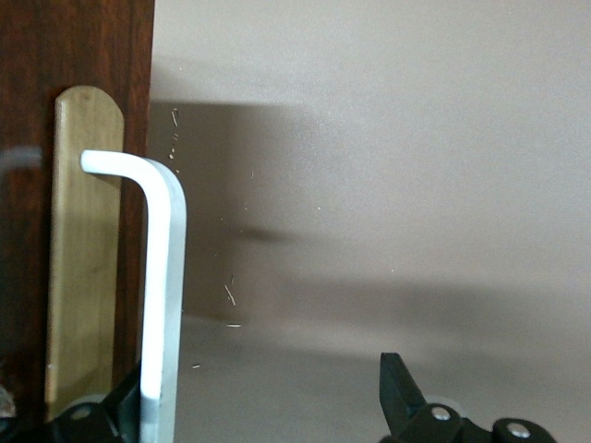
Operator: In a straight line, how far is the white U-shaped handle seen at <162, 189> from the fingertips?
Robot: 96 mm away.
